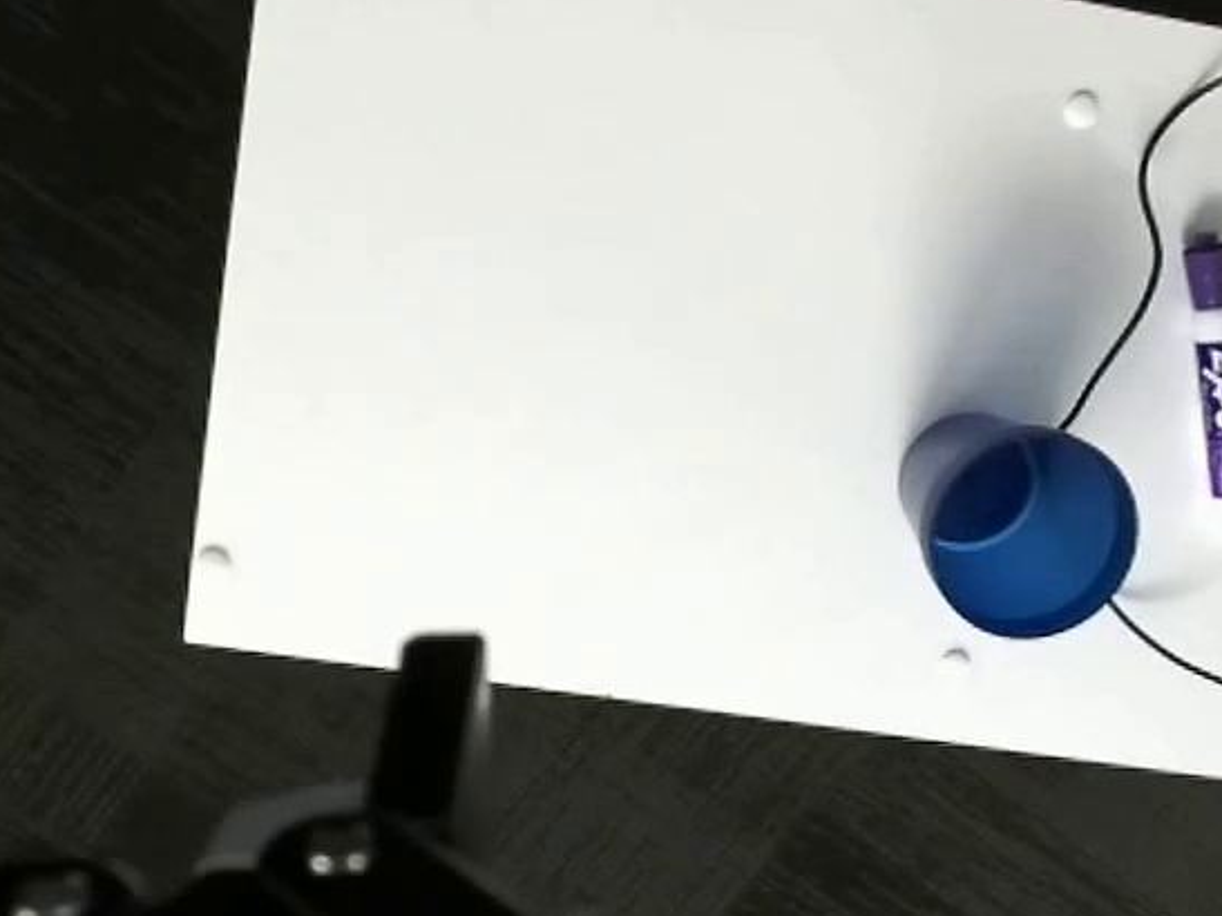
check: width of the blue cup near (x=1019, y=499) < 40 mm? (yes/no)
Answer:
No
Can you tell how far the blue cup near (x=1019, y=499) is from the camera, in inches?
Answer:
About 22.8 in
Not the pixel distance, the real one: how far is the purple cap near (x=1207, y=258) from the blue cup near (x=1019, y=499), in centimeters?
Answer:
About 13.4 cm
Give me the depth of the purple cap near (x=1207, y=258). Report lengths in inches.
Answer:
About 24.8 in
